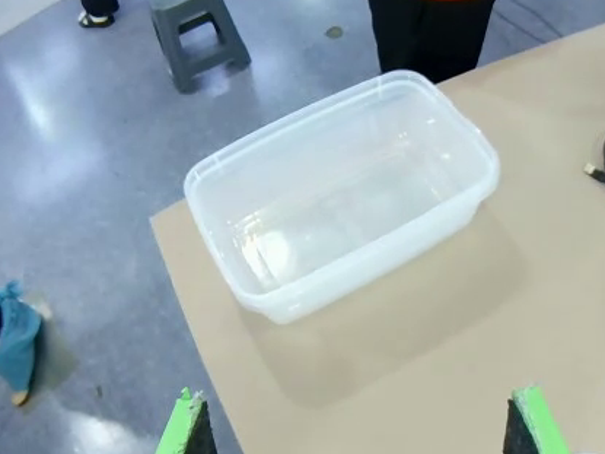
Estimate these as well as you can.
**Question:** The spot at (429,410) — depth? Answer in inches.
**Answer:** 21.4in

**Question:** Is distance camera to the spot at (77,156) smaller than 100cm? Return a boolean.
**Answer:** false

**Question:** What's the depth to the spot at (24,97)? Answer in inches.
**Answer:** 95.1in

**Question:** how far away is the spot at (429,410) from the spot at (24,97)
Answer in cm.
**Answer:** 259.9cm

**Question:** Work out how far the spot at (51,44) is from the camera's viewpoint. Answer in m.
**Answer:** 2.621m

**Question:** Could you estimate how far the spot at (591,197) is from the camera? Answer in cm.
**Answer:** 64.8cm

